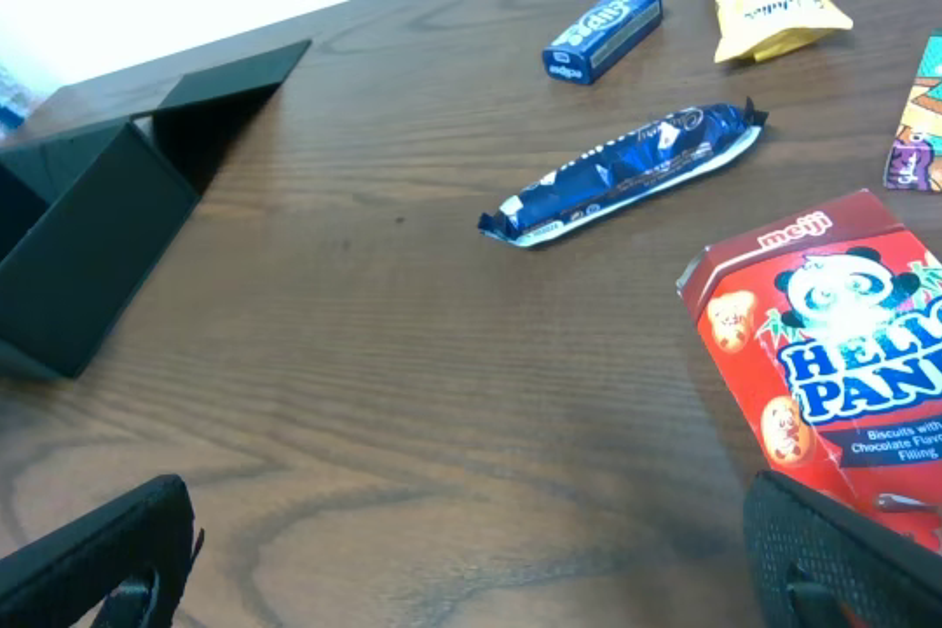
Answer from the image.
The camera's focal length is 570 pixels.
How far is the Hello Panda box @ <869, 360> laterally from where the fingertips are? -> Right 12.0cm
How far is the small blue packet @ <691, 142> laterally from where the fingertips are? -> Right 11.1cm
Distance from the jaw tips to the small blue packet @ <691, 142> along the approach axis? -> 21.1cm
